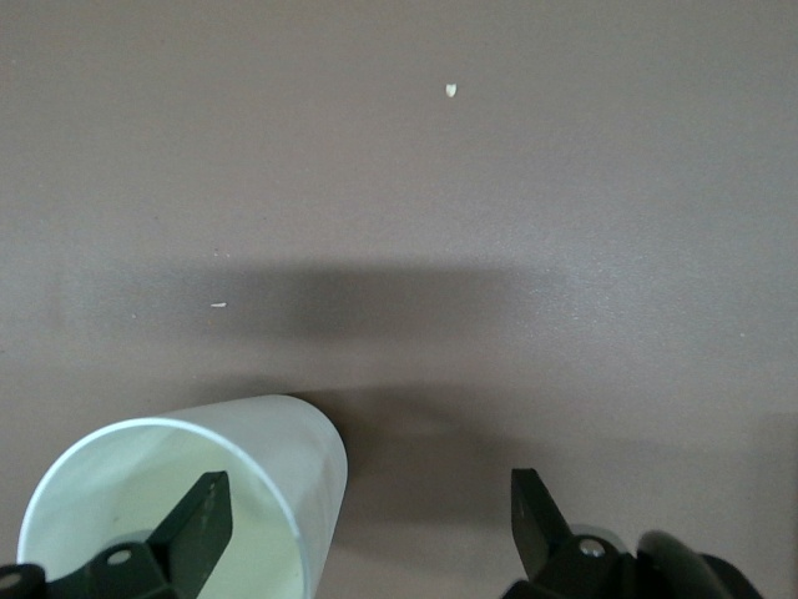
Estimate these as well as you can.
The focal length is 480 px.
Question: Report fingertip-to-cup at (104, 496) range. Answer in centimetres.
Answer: 8.0

